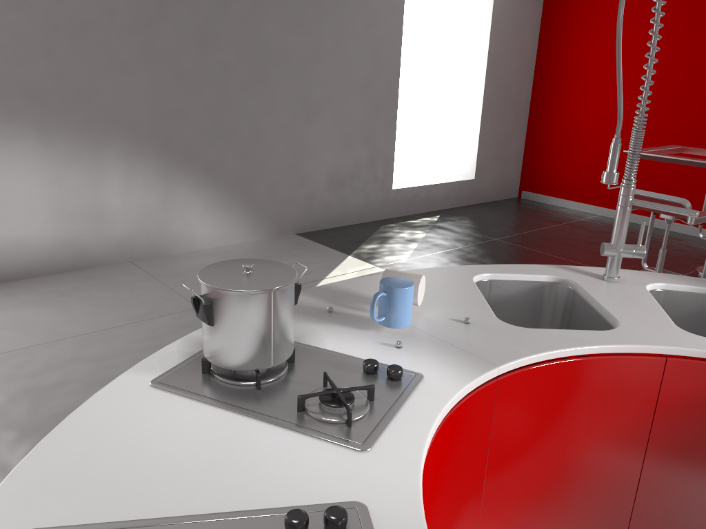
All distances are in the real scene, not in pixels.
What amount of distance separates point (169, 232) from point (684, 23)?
17.0 feet

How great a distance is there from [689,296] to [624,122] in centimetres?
522

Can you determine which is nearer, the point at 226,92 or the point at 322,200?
the point at 226,92

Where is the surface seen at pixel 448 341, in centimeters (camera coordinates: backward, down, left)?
(-140, 18, -22)

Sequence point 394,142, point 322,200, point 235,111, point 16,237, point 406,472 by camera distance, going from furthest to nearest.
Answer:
point 394,142 > point 322,200 > point 235,111 > point 16,237 > point 406,472

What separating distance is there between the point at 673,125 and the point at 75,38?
17.9ft

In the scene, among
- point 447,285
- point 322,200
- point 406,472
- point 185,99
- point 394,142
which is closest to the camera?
point 406,472

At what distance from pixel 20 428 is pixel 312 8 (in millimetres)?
3892

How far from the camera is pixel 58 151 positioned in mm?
4057

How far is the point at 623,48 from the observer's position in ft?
20.9

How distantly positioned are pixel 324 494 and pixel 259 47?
4474 mm

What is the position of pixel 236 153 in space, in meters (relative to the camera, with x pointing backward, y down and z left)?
(-4.92, -0.90, 0.94)

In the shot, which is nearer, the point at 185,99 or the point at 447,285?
the point at 447,285

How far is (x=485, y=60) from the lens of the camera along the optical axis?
6606mm

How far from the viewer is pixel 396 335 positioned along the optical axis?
142 centimetres

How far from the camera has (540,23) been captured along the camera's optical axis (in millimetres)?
7012

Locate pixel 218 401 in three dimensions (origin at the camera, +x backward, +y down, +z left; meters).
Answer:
(-1.10, 0.25, 0.24)

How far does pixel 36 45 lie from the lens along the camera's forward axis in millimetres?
3813

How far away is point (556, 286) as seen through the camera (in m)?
1.90

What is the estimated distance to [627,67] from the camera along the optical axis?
6356 millimetres

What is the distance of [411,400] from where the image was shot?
45.1 inches

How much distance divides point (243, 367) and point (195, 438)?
174 mm

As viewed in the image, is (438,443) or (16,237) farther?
(16,237)
